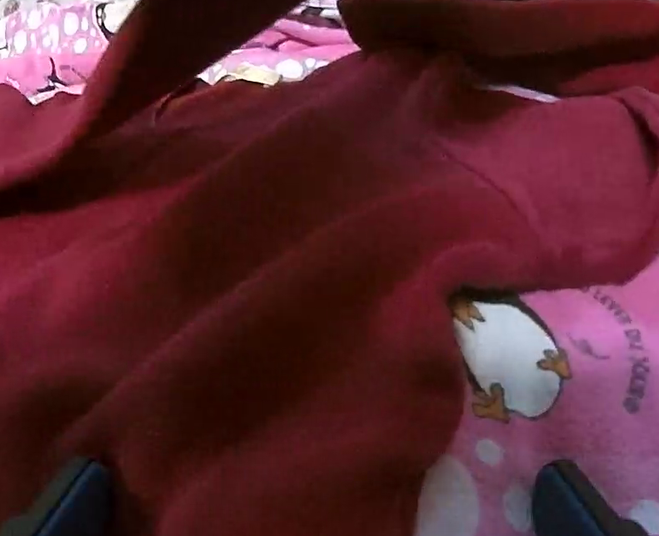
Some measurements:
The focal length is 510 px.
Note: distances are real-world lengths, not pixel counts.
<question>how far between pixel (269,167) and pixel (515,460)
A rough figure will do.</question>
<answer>Roughly 120 mm.</answer>
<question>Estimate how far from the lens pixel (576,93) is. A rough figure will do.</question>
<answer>Maybe 252 mm.</answer>
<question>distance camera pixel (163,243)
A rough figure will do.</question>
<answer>152 mm, roughly.</answer>
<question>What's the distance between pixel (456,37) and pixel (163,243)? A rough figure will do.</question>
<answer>Roughly 189 mm in a straight line.</answer>
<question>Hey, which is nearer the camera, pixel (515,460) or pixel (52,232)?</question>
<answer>The closer one is pixel (515,460).</answer>
